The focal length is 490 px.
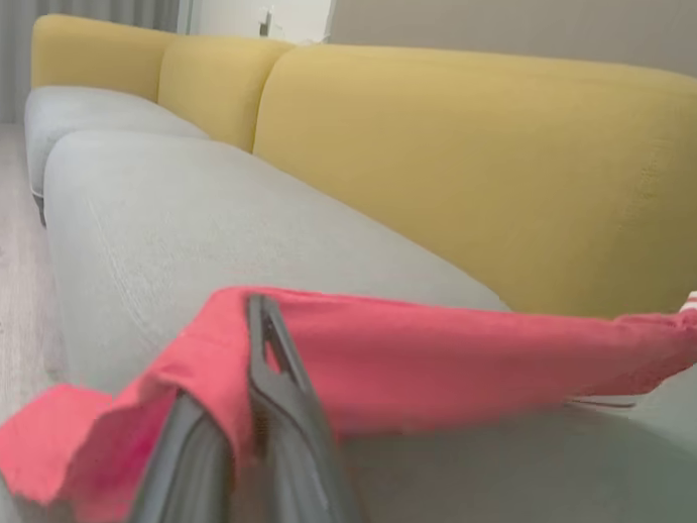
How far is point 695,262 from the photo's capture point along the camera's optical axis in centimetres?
81.3

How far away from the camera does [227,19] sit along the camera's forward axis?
2513 millimetres

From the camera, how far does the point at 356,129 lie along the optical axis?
112.9 cm

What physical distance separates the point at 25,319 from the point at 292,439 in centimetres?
110.3

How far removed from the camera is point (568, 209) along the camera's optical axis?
756 mm

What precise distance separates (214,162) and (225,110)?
68.7 cm

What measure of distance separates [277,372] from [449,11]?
145.4 cm

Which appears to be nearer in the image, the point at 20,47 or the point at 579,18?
the point at 579,18

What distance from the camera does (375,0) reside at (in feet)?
5.21

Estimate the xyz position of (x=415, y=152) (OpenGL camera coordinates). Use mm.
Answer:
(120, 205, -982)

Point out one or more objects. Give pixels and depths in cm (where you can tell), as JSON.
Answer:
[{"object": "garment", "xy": [454, 359]}, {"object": "yellow backrest", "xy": [503, 158], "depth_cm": 83.1}, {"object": "grey seat", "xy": [159, 229], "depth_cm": 64.2}]

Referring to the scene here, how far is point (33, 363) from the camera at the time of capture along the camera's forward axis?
0.82 m

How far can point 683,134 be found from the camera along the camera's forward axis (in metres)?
0.70

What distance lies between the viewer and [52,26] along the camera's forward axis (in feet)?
6.92

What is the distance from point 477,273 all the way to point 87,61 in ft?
7.34

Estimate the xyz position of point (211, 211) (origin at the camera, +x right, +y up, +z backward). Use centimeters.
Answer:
(-21.0, 7.8, -73.9)

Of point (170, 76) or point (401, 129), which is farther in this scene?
point (170, 76)

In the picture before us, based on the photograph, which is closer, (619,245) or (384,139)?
(619,245)
